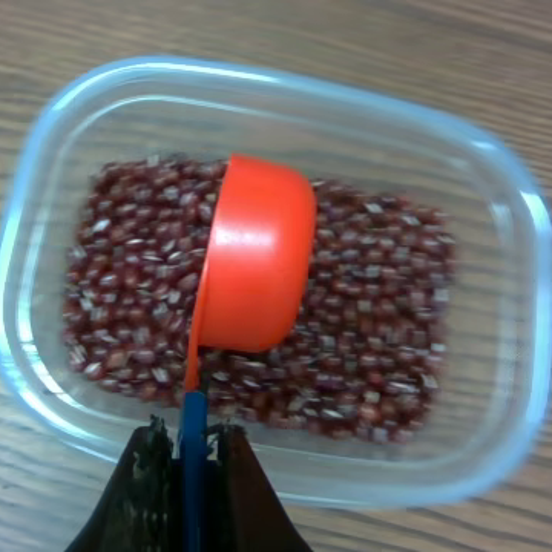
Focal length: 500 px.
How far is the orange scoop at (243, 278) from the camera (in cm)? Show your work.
True span ≈ 3.0 cm
Opposite edges: (202, 270), (303, 291)
Span in pixels = sqrt((303 - 202)^2 + (291 - 270)^2) = 103 px
Depth = focal length * true span / span in pixels = 500 * 3.0 / 103 = 14.6 cm
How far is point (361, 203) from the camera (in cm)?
18.5
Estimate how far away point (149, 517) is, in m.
0.06
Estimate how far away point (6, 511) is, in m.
0.19
